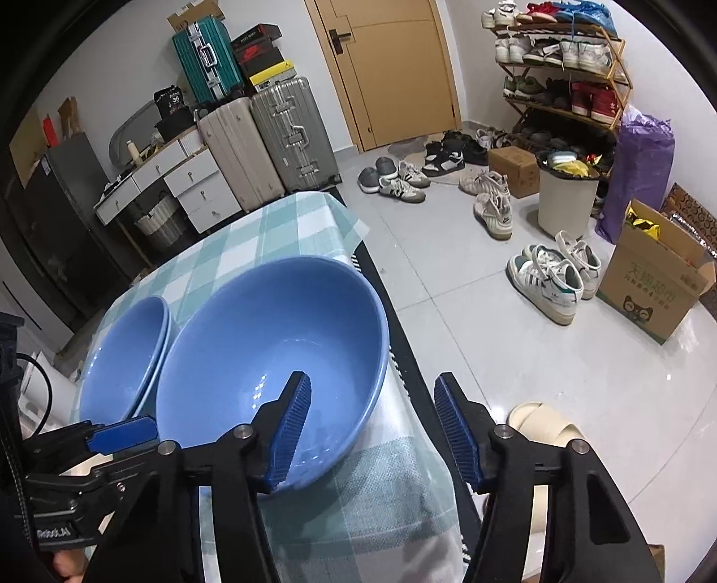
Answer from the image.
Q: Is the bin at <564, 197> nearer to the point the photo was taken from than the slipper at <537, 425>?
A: No
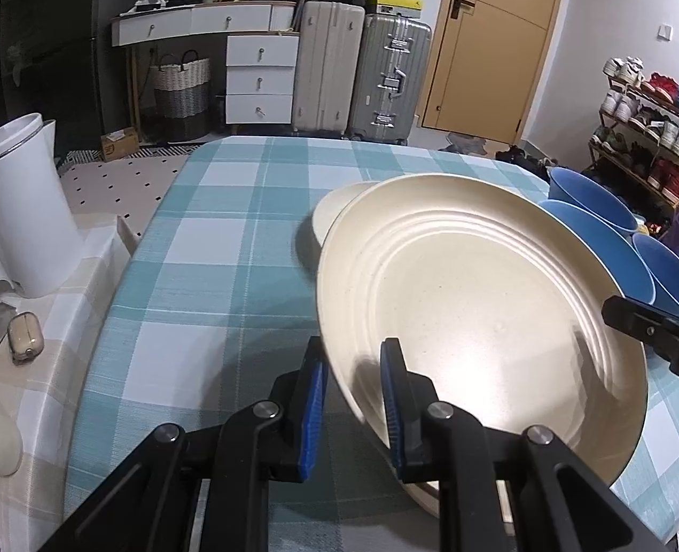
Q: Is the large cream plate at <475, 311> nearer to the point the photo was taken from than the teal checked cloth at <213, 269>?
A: Yes
